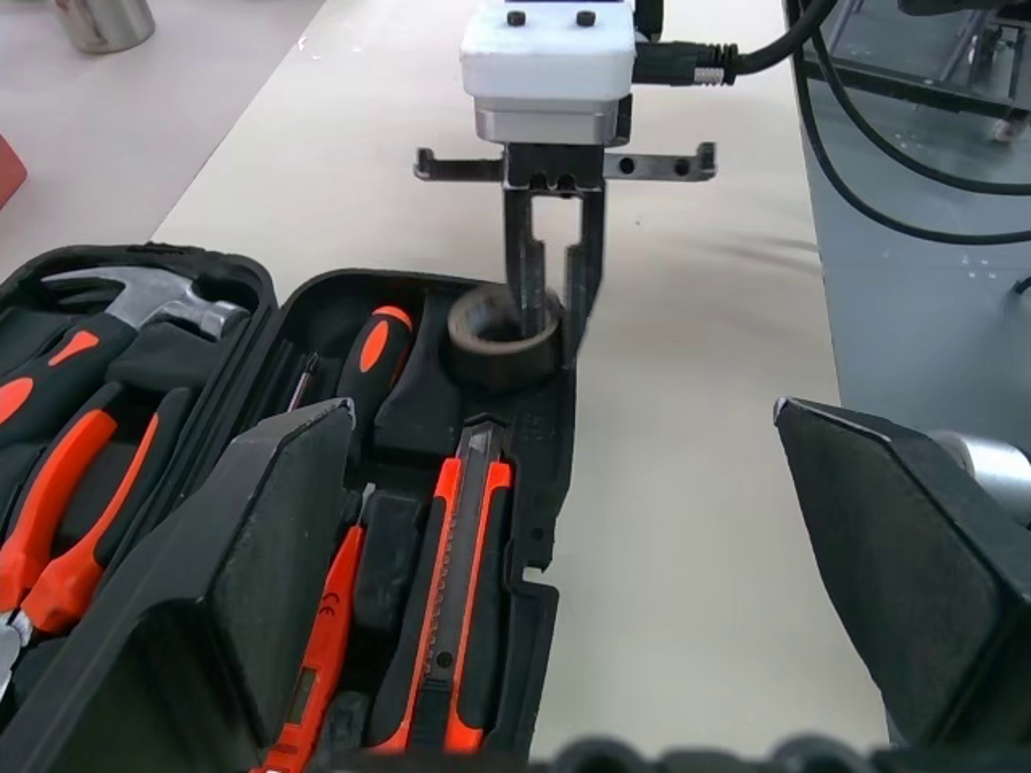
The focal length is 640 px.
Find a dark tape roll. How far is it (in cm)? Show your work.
Position in the image: (495, 361)
Edge pixels: (450, 338), (559, 338)
Size in pixels = 559 − 450 = 109 px
Real size ≈ 4.7 cm
Depth = focal length × real size ÷ size in pixels = 640 × 4.7 ÷ 109 = 27.6 cm
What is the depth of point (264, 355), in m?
0.274
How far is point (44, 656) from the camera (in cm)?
20.2
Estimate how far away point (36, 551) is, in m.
0.224
